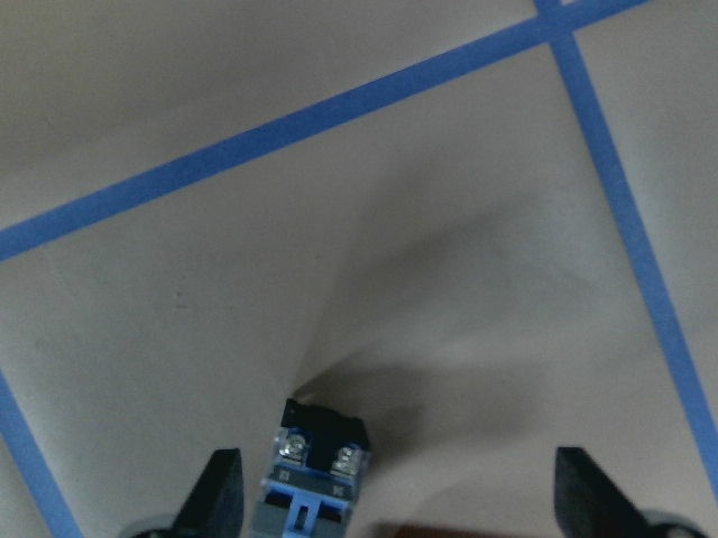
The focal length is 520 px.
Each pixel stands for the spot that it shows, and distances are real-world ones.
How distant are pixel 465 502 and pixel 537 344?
0.215 feet

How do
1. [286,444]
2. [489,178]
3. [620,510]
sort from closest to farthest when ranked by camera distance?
[620,510] → [286,444] → [489,178]

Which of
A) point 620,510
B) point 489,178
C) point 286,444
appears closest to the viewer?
point 620,510

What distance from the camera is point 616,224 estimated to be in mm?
192

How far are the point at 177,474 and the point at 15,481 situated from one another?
0.057 m

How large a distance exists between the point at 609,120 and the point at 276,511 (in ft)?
0.578

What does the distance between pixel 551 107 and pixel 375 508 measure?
6.34 inches

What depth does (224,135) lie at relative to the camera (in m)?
0.181

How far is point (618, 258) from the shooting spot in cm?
19.3

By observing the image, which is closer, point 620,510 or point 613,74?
point 620,510

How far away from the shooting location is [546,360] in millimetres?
193

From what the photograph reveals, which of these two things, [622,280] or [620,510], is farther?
[622,280]

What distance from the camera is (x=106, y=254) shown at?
0.593 feet

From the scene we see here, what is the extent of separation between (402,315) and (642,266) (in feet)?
0.301

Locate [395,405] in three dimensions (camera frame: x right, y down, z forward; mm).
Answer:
(12, 50, 191)

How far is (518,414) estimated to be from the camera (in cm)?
19.4

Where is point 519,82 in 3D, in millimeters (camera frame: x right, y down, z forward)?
(56, -67, 186)

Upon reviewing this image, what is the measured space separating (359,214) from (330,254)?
18mm

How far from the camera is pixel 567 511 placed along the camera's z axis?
0.140m

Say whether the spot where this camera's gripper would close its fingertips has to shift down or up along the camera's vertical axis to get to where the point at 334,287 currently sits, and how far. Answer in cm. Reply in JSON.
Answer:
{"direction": "up", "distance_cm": 5.2}

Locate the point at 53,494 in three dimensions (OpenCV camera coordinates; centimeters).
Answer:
(-11.1, 8.1, 18.4)

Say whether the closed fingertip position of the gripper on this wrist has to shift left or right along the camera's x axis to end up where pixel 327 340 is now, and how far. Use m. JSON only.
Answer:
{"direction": "left", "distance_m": 0.025}

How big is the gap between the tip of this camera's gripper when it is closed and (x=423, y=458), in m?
0.036

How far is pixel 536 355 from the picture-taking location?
0.193 m

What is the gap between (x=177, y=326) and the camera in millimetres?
184

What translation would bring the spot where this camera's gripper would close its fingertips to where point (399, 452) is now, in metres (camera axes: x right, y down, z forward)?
(0.002, 0.010, 0.031)
